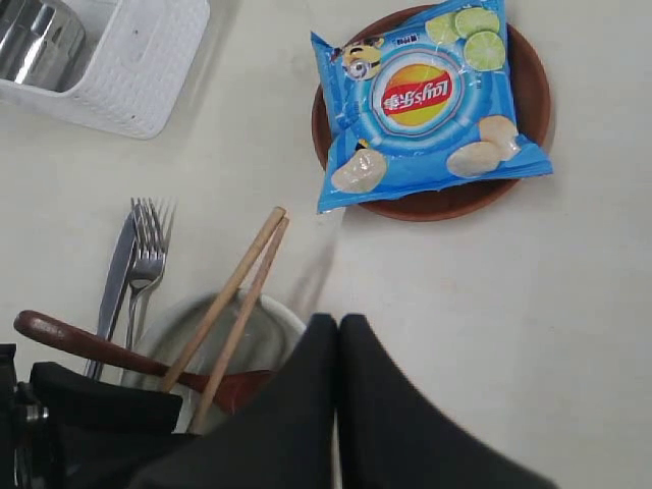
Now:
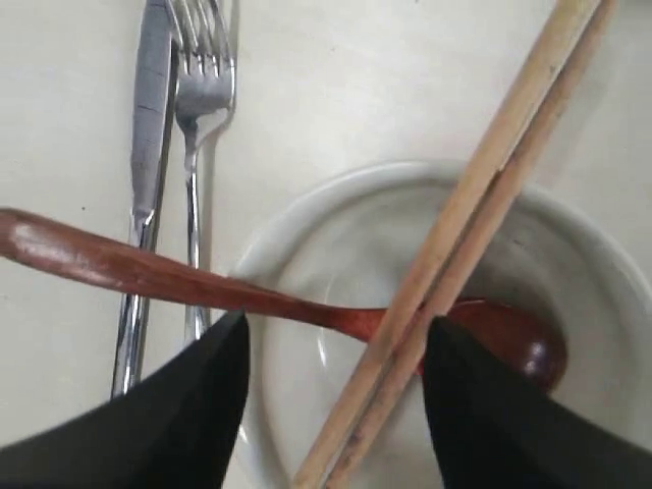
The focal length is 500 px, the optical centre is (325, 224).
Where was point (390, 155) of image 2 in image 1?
hidden
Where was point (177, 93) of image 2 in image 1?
[133, 268]
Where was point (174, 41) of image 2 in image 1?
[136, 242]
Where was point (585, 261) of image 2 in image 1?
[294, 334]
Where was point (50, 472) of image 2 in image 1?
on the gripper
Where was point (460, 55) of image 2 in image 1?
hidden
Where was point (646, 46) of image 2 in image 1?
[350, 245]
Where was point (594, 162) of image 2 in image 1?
[333, 301]
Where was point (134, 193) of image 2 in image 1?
[99, 326]
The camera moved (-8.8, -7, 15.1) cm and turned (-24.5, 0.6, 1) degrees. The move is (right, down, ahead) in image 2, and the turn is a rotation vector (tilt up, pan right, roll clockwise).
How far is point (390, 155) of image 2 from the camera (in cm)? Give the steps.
In image 1: hidden, so can't triangulate
Estimated depth ≈ 18.7 cm
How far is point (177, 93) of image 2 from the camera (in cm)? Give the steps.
In image 1: (133, 268)
Lens distortion: small
Without the rotation = (133, 268) rotated by (24.5, -0.6, -1) degrees = (115, 51)
Parallax in x = 115 - 177 = -62 px
Pixels from centre = 115 - 325 = -210 px
Depth = (focal length × move right - pixels from centre × move ahead) / parallax = (500 × (-8.8) - (-210) × 15.1) / (-62) = (-4400 - (-3171)) / (-62) = -1229 / (-62) = 19.8 cm
